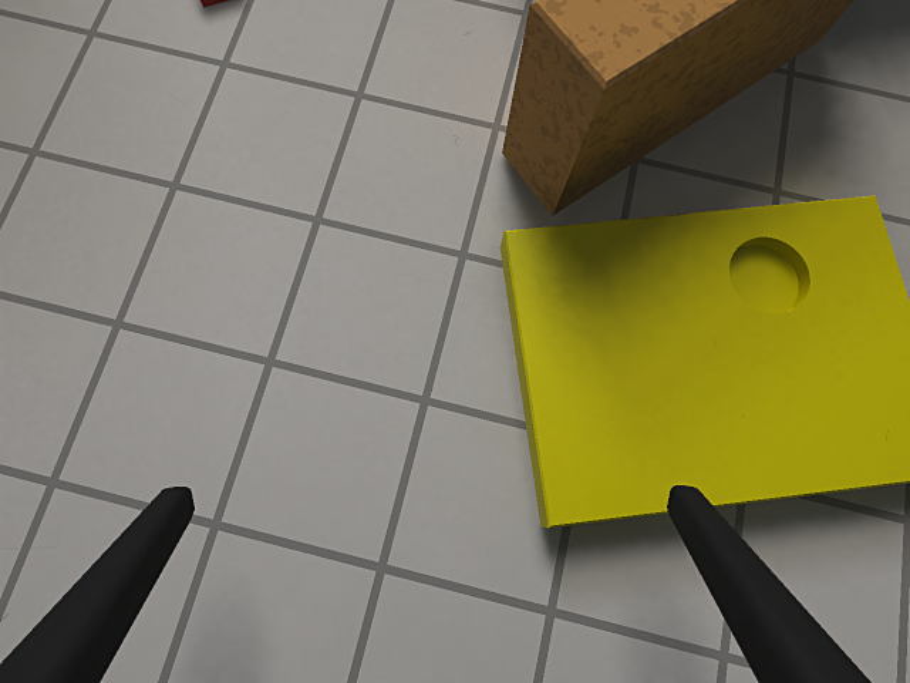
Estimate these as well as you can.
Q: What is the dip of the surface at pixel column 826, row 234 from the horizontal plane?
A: Approx. 0 deg.
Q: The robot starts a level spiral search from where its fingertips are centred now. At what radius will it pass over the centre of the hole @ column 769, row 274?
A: Approx. 0.093m.
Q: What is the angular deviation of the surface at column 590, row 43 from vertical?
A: Approx. 90 deg.
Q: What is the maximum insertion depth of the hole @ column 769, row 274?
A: Approx. 0.005m.
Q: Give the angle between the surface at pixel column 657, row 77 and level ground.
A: Approx. 90 deg.
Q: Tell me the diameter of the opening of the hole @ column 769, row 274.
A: Approx. 0.019m.
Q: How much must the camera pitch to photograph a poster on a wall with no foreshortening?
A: Approx. 75 deg.
